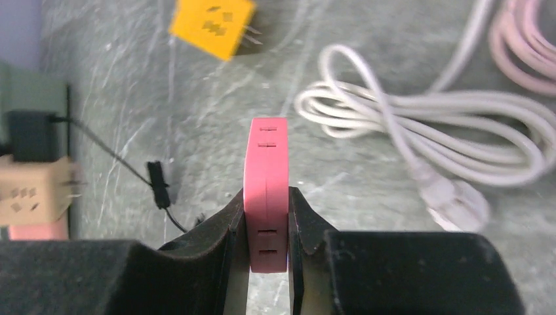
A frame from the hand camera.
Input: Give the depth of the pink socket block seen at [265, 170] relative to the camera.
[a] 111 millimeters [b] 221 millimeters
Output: [a] 111 millimeters
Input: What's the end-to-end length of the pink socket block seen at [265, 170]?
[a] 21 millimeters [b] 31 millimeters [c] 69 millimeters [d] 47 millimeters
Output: [c] 69 millimeters
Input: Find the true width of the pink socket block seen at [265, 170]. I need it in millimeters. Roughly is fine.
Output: 17 millimeters
